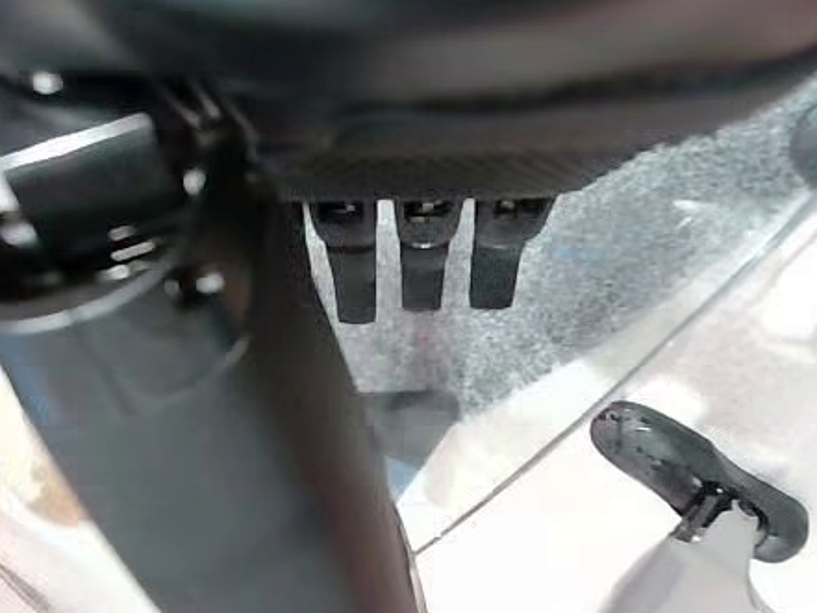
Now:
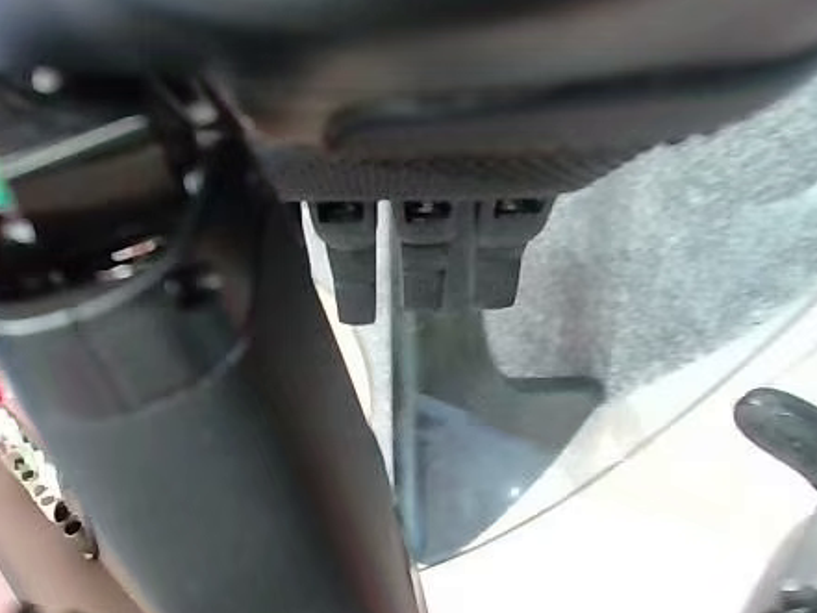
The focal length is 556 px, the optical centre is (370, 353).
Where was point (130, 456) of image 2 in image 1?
on the gripper
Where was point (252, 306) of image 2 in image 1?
on the gripper
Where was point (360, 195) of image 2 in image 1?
on the gripper
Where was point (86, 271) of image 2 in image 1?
on the gripper
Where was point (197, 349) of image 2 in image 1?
on the gripper
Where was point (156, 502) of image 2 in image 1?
on the gripper
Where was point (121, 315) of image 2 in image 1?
on the gripper
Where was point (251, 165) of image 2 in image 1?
on the gripper
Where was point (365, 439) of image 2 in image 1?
on the gripper
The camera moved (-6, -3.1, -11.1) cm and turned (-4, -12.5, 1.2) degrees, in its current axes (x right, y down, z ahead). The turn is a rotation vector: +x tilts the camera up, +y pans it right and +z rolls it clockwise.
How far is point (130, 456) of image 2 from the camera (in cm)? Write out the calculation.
Same point in image 1: it moves with the camera, so can't triangulate
Depth ~ 5.7 cm
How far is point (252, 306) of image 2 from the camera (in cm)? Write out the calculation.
Same point in image 1: it moves with the camera, so can't triangulate
Depth ~ 5.6 cm
